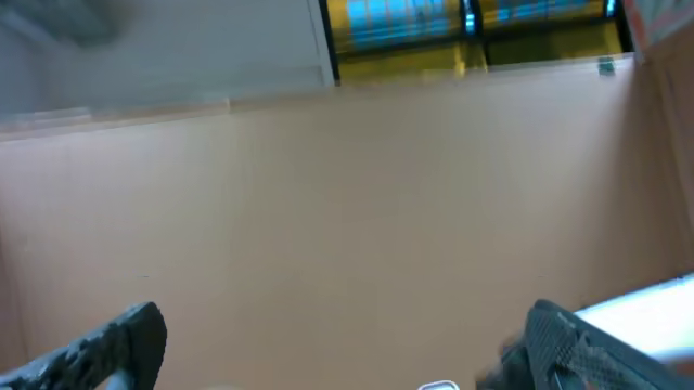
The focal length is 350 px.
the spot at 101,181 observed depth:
0.726 m.
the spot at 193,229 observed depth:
0.745 m.
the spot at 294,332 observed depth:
0.760 m.
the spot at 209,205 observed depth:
0.752 m.
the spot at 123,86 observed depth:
2.276 m.
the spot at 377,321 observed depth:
0.787 m.
